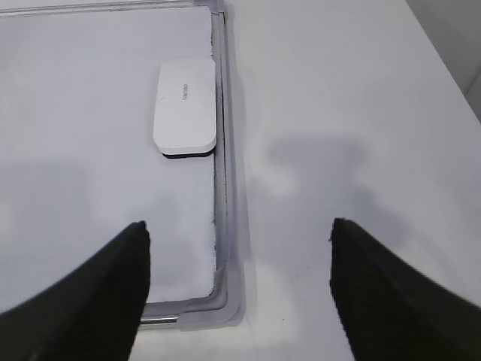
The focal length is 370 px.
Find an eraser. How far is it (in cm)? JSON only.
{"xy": [186, 107], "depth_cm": 37.7}
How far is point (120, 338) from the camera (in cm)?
9.5
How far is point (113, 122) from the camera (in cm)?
40.5
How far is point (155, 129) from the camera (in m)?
0.36
